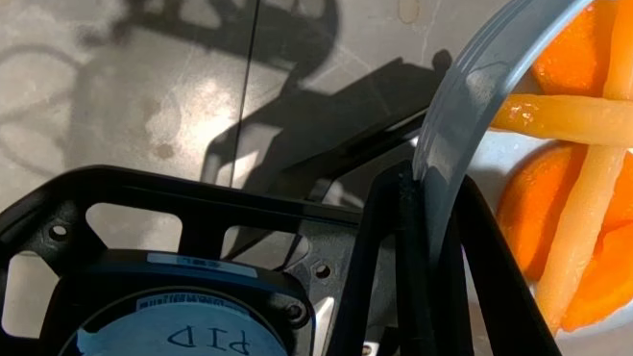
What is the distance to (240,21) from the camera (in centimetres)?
69.4

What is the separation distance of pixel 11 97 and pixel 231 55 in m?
0.230

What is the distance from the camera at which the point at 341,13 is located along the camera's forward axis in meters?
0.710

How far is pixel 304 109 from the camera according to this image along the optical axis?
0.736 meters

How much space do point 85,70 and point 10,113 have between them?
9.0cm

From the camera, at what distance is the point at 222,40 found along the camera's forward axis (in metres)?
0.697

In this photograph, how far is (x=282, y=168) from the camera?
0.754 m

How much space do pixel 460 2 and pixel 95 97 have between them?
0.420 meters

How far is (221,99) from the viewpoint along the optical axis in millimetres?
716

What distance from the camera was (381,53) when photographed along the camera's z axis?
2.401ft

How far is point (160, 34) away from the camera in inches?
26.94

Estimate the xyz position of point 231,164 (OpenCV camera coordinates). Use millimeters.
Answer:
(-96, -15, 738)

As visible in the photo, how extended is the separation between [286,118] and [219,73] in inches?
3.56

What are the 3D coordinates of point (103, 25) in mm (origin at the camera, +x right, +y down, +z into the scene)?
(-218, -156, 672)

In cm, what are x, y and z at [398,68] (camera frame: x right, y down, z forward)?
(9.7, -12.7, 74.0)

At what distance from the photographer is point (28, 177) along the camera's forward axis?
708 millimetres

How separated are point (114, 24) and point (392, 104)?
1.040 feet
